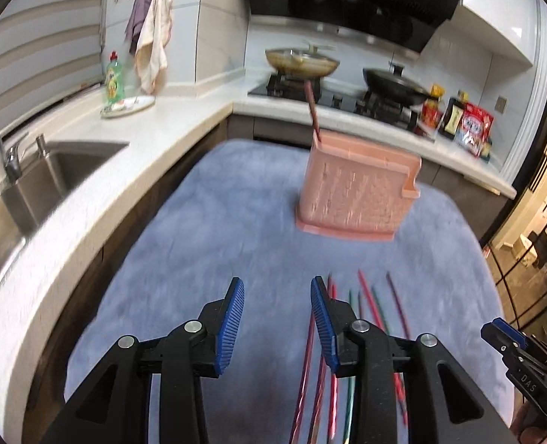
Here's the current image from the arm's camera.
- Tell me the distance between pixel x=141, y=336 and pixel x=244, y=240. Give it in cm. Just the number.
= 19.6
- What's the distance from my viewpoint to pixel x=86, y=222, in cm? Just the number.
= 24.3
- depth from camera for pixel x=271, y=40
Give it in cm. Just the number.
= 94.6
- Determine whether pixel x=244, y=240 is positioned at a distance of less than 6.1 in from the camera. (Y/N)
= N
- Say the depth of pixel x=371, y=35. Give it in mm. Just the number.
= 771
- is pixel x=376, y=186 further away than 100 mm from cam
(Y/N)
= Y
